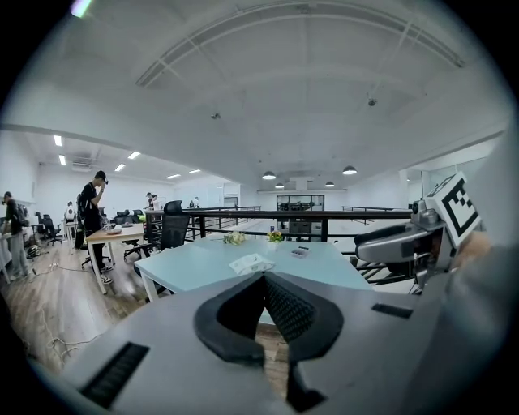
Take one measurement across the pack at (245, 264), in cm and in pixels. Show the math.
Physical span ~ 19.7 cm
Endpoints: (230, 267), (270, 260)
Apparent span = sqrt((270 - 230)**2 + (267 - 260)**2) = 41 px
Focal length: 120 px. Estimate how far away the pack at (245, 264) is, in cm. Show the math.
Depth = focal length * physical span / apparent span = 120 * 19.7 / 41 = 57.7 cm
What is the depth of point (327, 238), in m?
1.046
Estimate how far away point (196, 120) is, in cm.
246.2
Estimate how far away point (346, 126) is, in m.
2.698
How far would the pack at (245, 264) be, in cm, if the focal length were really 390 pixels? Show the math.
Depth = focal length * physical span / apparent span = 390 * 19.7 / 41 = 187.4 cm
